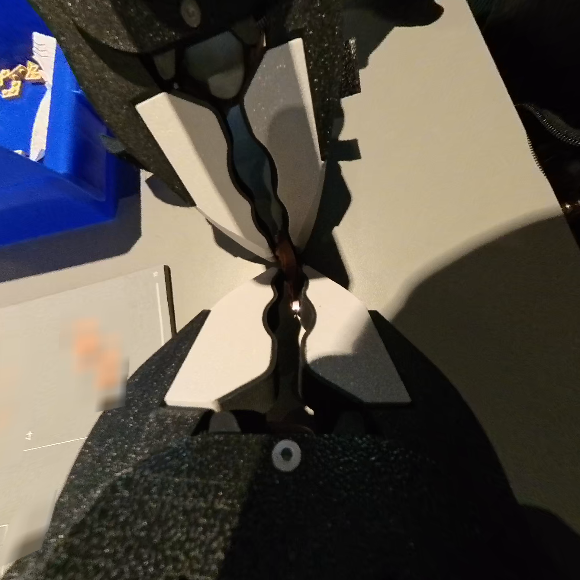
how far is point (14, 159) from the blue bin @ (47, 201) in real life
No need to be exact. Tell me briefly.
I get 4 cm.

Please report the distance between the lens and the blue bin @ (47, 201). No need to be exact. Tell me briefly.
Estimated at 15 cm.

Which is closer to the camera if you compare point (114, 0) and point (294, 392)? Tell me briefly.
The nearer one is point (114, 0).

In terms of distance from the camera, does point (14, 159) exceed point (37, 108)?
No.

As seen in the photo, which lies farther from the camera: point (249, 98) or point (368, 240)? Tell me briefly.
Point (368, 240) sits farther back.

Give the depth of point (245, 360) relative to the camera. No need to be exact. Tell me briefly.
I'd estimate 7 cm.

